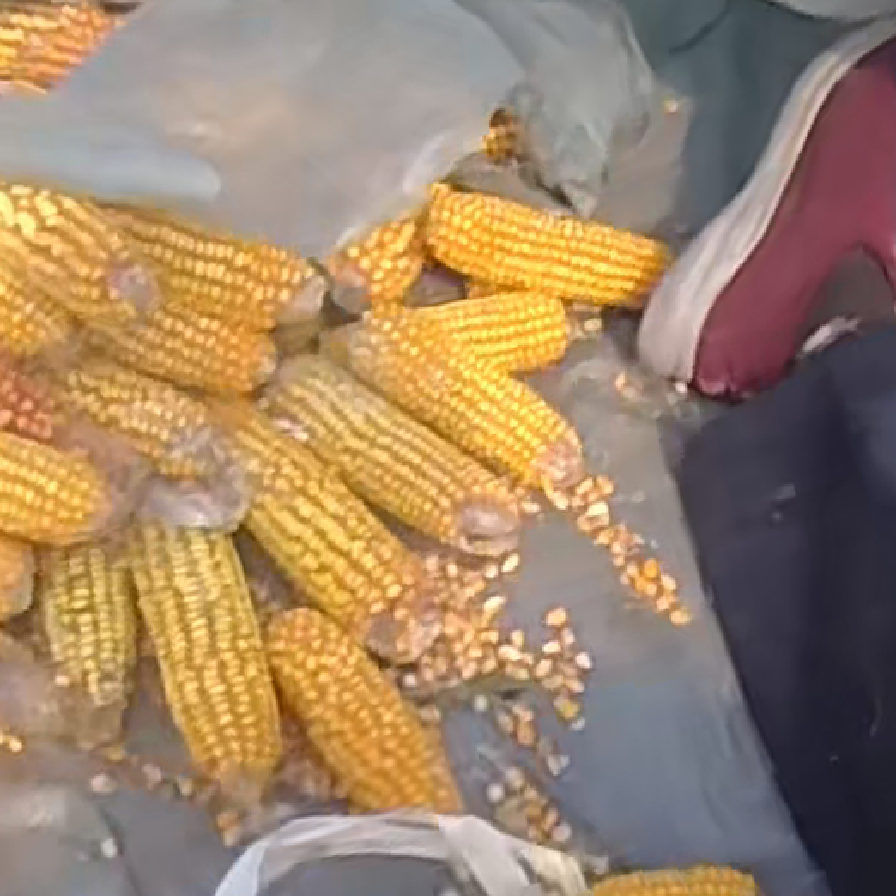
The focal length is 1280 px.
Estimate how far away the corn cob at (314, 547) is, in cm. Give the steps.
Edges: (213, 410), (438, 635)
Physical size ≈ 16.1 cm
Size in pixels = √((438 - 213)² + (635 - 410)²) = 318 px
Distance from the camera = focal length · physical size / size in pixels = 1280 · 16.1 / 318 = 64.8 cm
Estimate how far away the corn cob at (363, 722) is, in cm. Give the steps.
Edges: (290, 608), (421, 810)
Physical size ≈ 11.1 cm
Size in pixels = √((421 - 290)² + (810 - 608)²) = 241 px
Distance from the camera = focal length · physical size / size in pixels = 1280 · 11.1 / 241 = 59.0 cm
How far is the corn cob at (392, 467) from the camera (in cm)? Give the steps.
Edges: (273, 378), (516, 545)
Physical size ≈ 15.5 cm
Size in pixels = √((516 - 273)² + (545 - 378)²) = 295 px
Distance from the camera = focal length · physical size / size in pixels = 1280 · 15.5 / 295 = 67.3 cm
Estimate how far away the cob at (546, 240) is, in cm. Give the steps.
Edges: (422, 219), (657, 280)
Physical size ≈ 13.8 cm
Size in pixels = √((657 - 422)² + (280 - 219)²) = 243 px
Distance from the camera = focal length · physical size / size in pixels = 1280 · 13.8 / 243 = 72.7 cm
